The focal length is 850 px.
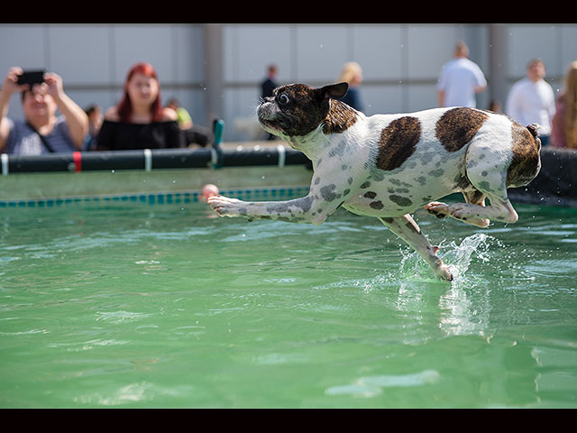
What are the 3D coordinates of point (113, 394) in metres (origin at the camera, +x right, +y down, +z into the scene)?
(-0.71, 0.72, 3.43)

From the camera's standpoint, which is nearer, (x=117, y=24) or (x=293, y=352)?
(x=293, y=352)

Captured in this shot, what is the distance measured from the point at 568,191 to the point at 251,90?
1502 cm

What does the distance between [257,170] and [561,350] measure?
279 inches

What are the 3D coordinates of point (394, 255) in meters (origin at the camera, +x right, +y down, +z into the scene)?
(0.81, 0.30, 6.49)

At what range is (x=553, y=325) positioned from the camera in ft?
14.2

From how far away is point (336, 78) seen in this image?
939 inches

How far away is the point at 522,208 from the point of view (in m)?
9.10

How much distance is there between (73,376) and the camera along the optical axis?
3666 millimetres

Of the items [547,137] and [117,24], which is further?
[117,24]

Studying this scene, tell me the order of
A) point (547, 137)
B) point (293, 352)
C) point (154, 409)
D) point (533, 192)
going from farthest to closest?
point (547, 137)
point (533, 192)
point (293, 352)
point (154, 409)

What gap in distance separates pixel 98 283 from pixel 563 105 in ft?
21.4

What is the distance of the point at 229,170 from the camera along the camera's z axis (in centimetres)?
1051

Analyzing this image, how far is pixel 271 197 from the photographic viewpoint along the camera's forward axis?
10.6m

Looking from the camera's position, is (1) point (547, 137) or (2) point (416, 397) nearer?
(2) point (416, 397)

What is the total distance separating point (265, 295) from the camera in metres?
5.09

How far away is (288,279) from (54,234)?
297cm

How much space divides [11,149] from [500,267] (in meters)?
6.16

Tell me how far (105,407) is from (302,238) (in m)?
4.19

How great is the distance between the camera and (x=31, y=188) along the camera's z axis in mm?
9789

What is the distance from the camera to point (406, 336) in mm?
4125

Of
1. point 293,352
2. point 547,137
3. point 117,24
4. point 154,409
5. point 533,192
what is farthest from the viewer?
point 117,24

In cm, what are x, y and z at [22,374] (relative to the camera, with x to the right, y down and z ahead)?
(-116, 69, 371)
